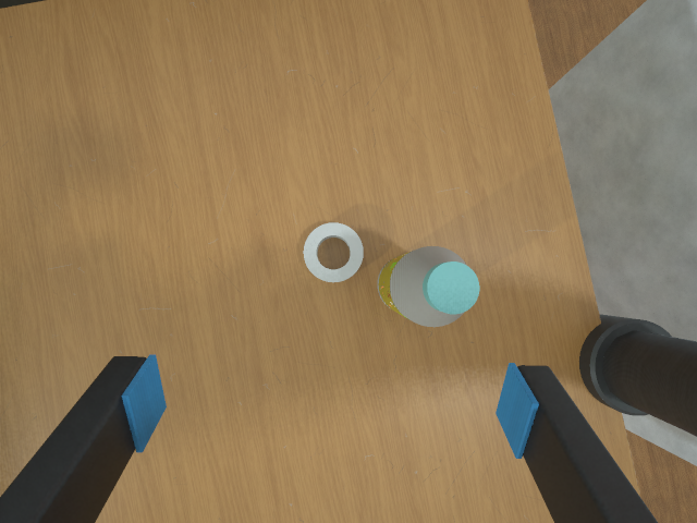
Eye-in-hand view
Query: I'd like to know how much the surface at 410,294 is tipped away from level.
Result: Approximately 65 degrees
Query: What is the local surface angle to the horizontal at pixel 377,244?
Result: Approximately 0 degrees
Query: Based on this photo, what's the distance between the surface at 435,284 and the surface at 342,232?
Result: Approximately 162 mm
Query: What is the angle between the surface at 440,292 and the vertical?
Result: Approximately 90 degrees
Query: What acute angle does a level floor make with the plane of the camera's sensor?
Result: Approximately 3 degrees
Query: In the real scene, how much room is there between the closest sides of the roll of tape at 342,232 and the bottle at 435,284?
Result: Approximately 21 mm
